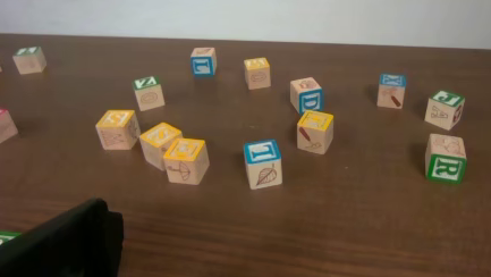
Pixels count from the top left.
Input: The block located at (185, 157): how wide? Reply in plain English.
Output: I'd estimate 43 mm.
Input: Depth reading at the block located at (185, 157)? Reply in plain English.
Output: I'd say 332 mm.
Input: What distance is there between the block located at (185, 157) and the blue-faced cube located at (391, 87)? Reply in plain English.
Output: 249 mm or so.
